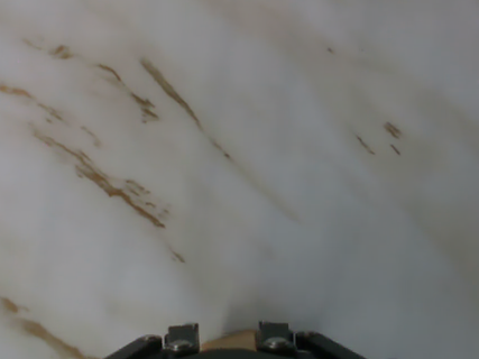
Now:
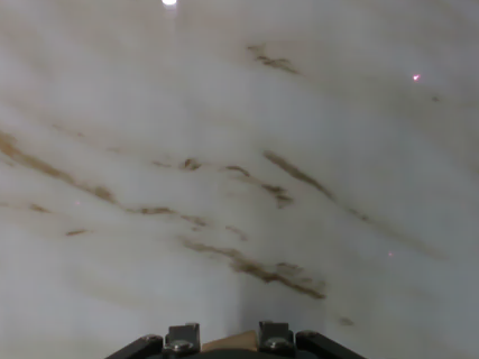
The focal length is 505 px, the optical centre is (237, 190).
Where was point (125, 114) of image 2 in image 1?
out of view
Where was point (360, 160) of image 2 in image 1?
[239, 95]
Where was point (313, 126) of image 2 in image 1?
[199, 46]
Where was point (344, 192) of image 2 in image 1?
[214, 124]
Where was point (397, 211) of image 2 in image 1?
[264, 158]
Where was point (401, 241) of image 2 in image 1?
[259, 191]
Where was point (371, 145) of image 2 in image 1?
[255, 82]
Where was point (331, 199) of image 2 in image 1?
[198, 127]
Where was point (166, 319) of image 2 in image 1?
out of view
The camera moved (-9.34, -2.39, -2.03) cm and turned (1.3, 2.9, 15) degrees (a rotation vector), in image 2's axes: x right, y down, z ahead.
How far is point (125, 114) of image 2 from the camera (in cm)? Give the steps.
Same point in image 1: out of view, so can't triangulate
Depth by eye ~ 28.0 cm
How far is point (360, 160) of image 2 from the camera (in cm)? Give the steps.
Same point in image 1: (239, 95)
Lens distortion: small
With the camera's turn undone = (239, 95) rotated by (-1.3, -2.9, -15) degrees = (191, 113)
Disparity in x = 191 - 360 = -169 px
Pixels from centre = 191 - 237 = -46 px
Depth = (focal length * move right - pixels from centre * move ahead) / disparity = (505 * (-9.34) - (-46) * (-2.03)) / (-169) = (-4716.7 - 93.38) / (-169) = -4810.08 / (-169) = 28.5 cm
